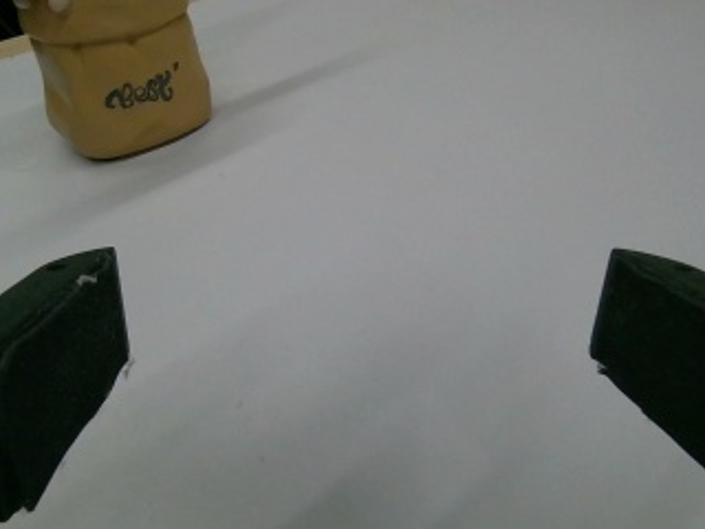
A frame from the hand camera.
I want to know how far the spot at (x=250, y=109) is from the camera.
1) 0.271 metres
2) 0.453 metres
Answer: 1)
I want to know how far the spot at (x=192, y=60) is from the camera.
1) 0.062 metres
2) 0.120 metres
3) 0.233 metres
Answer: 3)
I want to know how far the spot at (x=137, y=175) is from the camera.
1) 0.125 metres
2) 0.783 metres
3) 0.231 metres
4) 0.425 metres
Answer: 3)
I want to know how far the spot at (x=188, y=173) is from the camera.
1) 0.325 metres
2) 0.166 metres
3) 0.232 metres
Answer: 3)
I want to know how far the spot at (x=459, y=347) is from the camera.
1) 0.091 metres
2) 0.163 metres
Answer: 2)
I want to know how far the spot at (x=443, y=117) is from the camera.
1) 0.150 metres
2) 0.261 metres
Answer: 2)
